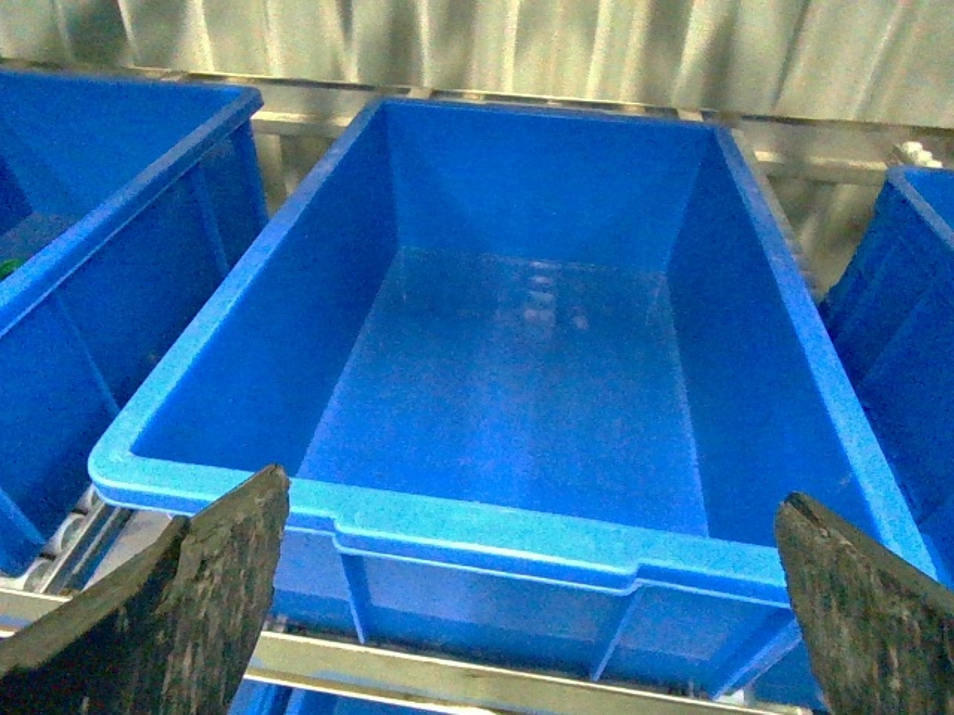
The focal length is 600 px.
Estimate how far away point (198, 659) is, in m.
0.07
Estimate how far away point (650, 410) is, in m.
0.53
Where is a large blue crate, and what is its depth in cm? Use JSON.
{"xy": [525, 346], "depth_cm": 59.2}
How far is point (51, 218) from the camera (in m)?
0.73
